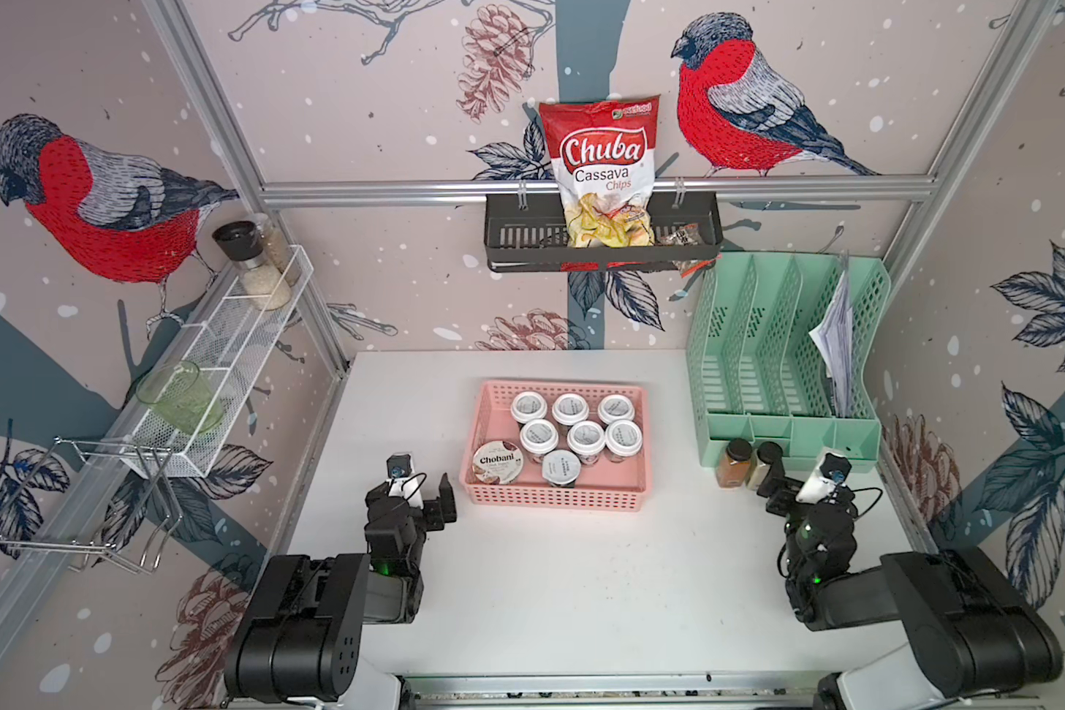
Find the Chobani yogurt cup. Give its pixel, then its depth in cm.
(498, 462), 99.4 cm
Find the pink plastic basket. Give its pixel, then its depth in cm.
(537, 444), 99.3 cm
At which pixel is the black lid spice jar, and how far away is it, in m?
(242, 240), 0.796 m
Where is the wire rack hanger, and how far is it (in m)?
(116, 502), 0.685 m
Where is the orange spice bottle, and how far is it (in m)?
(728, 474), 0.977 m
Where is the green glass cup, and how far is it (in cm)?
(178, 390), 70.3 cm
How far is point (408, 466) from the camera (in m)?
0.811
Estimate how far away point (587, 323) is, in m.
1.225
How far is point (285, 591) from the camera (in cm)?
49.1
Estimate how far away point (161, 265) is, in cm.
76.3
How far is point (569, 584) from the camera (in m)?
0.897
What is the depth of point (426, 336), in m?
1.242
